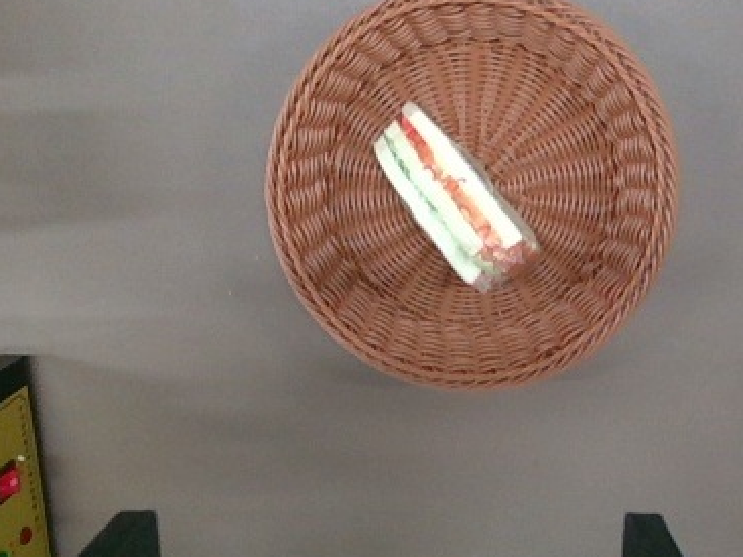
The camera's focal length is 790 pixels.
Measured side to side, is the round reddish-brown basket larger than 20 cm? Write 1 for yes and 0 for no.
1
How far apart, point to point, are the sandwich located at (451, 196) and the round reddish-brown basket located at (331, 285) (centimeters)? Leave out the unit.
13.5
what depth is the round reddish-brown basket at
Report lengths in centimeters. Leave out the unit.
59.6
